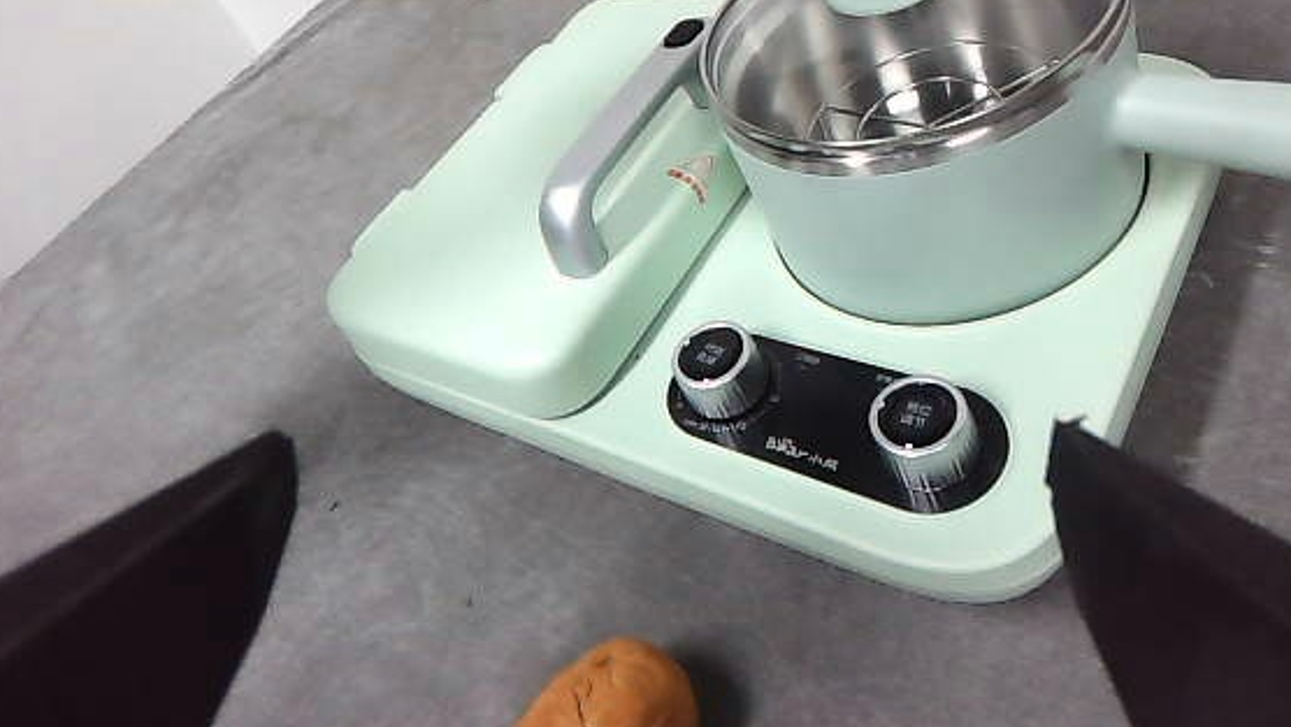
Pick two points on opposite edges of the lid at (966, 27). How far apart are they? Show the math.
Physical span ≈ 15.7 cm
Opposite edges: (710, 36), (1125, 23)
Span in the image = √((1125 − 710)² + (36 − 23)²) = 415 px
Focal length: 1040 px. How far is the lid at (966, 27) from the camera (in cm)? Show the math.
Depth = focal length × physical span ÷ span in the image = 1040 × 15.7 ÷ 415 = 39.3 cm
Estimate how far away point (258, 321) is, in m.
0.660
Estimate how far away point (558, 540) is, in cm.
45.7
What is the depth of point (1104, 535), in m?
0.107
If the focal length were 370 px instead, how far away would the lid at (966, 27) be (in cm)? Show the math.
Depth = focal length × physical span ÷ span in the image = 370 × 15.7 ÷ 415 = 14.0 cm
